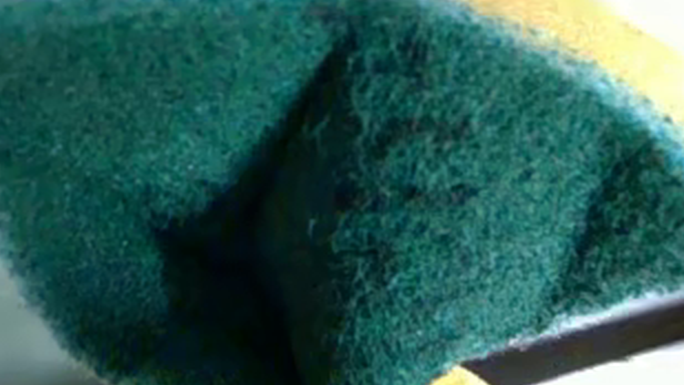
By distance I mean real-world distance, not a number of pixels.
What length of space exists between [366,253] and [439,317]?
0.034 ft

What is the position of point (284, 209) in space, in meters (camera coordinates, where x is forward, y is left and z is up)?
(0.069, 0.005, -0.001)

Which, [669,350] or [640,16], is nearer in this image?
[640,16]

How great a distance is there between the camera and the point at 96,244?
0.229 feet

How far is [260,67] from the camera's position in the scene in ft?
0.200

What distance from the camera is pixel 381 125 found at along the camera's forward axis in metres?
0.062

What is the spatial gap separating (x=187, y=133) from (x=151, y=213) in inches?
0.40

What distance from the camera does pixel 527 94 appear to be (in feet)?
0.198

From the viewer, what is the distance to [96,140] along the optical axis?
0.210ft

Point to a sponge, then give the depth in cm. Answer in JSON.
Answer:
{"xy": [346, 175], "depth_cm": 6.4}

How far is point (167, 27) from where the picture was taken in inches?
2.28

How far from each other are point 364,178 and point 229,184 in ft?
0.045

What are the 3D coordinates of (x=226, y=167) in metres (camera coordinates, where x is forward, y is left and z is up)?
(0.067, 0.011, 0.002)

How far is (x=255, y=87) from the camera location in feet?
0.204

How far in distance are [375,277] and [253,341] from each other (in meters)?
0.017

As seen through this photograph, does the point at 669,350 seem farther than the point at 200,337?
Yes

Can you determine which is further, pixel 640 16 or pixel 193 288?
pixel 640 16

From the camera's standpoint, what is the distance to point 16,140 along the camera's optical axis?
6.3 cm
